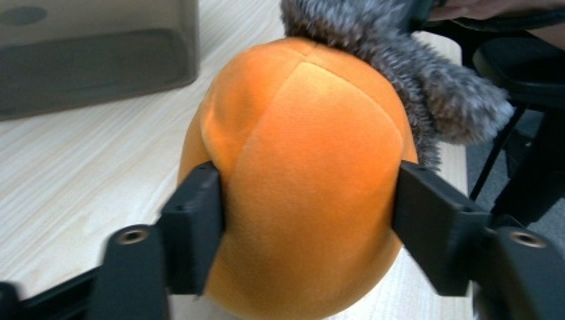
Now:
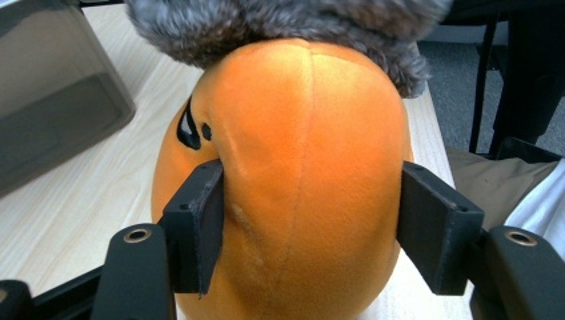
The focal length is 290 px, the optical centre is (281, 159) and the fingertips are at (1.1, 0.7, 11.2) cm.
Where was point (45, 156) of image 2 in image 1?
[108, 88]
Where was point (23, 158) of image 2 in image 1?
[88, 82]
